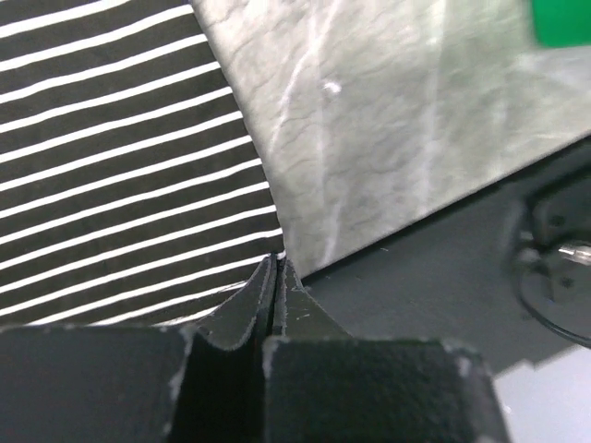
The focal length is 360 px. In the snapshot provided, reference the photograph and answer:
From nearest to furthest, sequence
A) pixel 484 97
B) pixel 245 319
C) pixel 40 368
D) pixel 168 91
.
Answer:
pixel 40 368 < pixel 245 319 < pixel 168 91 < pixel 484 97

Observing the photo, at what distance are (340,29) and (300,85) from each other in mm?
26

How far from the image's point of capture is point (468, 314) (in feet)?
0.652

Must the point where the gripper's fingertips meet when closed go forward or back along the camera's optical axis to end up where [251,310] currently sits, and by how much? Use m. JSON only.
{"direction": "back", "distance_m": 0.059}

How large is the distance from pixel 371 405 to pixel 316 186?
5.34 inches

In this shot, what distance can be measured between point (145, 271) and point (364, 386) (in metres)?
0.146

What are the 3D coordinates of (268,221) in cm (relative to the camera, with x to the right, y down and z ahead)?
(-1.1, -0.1, 16.1)

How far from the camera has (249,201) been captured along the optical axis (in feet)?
0.514

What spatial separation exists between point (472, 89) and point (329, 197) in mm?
80

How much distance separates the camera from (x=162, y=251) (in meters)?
0.157

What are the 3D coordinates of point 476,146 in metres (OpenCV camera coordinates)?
(0.087, -0.037, 0.170)

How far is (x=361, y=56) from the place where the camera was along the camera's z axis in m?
0.147

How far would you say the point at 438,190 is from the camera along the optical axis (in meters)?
0.173

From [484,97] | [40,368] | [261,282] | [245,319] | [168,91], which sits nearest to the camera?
[40,368]

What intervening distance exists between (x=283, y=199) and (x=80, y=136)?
84mm

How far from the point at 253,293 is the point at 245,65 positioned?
0.295 ft

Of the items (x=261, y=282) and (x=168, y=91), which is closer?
(x=261, y=282)

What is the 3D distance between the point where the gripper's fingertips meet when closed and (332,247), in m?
0.034

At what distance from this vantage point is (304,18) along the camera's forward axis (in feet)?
0.455

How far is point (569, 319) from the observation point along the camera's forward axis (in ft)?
0.706

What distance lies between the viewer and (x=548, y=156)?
0.179 meters

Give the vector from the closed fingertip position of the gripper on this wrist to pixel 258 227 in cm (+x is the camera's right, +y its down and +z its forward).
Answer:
(-1.0, -1.6, 1.1)

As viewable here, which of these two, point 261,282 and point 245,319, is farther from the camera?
point 261,282

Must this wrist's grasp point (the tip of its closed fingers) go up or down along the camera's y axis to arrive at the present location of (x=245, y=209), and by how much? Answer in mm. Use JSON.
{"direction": "up", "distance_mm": 24}

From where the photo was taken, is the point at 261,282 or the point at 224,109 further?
the point at 224,109

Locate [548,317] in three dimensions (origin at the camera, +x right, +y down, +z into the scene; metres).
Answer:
(0.150, 0.055, 0.211)

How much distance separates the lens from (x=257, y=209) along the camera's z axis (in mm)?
158
